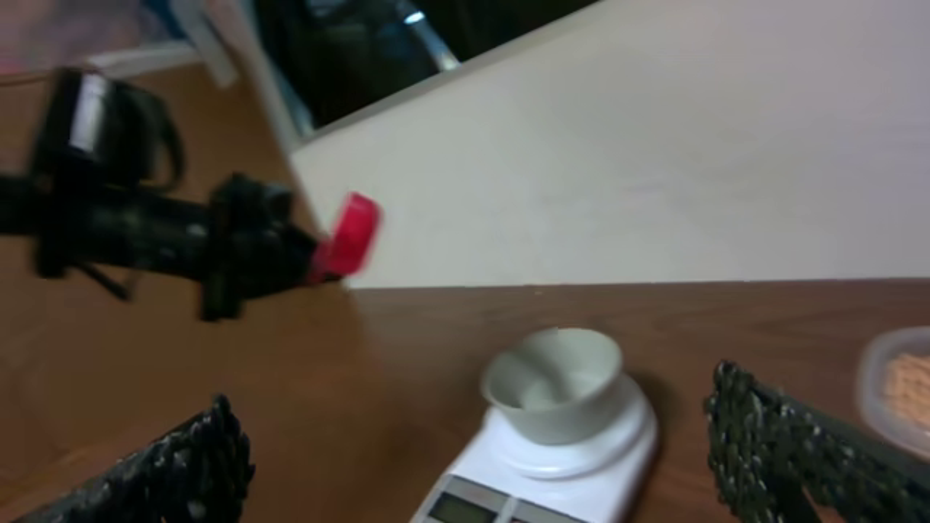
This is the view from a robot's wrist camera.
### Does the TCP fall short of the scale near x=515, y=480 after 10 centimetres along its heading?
Yes.

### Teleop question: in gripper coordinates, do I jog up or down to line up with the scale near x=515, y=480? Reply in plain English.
It's down in the gripper's frame.

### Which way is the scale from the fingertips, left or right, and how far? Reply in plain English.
Estimate: 4.4 centimetres right.

